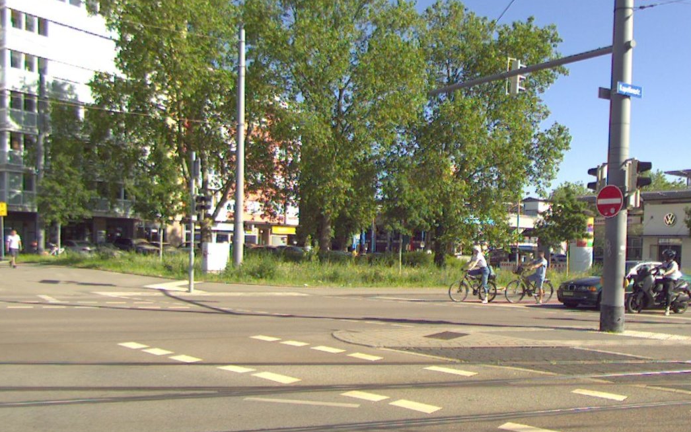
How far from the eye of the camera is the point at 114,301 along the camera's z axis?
18337mm

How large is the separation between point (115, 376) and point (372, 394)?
3.02 metres

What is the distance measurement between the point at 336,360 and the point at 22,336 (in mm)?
5108

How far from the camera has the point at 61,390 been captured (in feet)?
22.8

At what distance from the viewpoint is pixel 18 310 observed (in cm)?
1465

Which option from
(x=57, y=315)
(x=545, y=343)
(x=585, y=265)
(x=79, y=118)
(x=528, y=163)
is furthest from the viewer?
(x=79, y=118)

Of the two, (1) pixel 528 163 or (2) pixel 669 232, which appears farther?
(2) pixel 669 232

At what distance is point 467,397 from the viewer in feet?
22.0

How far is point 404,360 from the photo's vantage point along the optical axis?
8.97m

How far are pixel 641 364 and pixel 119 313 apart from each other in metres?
10.7

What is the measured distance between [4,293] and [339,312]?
417 inches

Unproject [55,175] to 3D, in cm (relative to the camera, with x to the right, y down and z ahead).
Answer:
(-1593, -209, 3748)

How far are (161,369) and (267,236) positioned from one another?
6063 centimetres

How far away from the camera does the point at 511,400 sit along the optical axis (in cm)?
663

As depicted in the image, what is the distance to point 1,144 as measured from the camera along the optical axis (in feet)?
155

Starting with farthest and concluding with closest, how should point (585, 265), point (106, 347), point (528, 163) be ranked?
point (528, 163)
point (585, 265)
point (106, 347)

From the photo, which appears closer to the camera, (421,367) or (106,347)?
(421,367)

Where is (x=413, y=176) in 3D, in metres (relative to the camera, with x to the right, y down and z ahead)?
(4.90, -2.63, 46.45)

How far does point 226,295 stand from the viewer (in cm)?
2178

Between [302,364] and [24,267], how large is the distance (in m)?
26.2

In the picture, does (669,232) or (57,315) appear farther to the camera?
(669,232)

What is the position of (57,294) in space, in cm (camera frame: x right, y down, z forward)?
(-866, 231, 2024)

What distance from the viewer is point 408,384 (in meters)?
7.39
